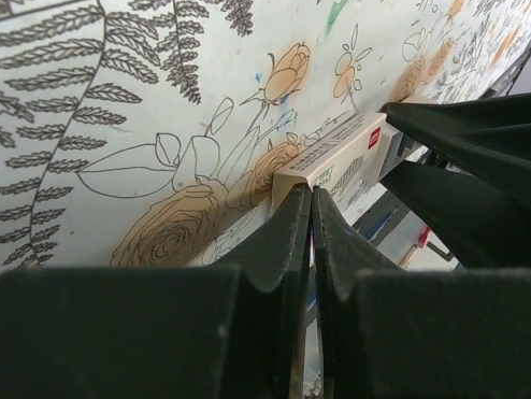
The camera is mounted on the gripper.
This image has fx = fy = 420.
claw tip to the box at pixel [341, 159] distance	18 mm
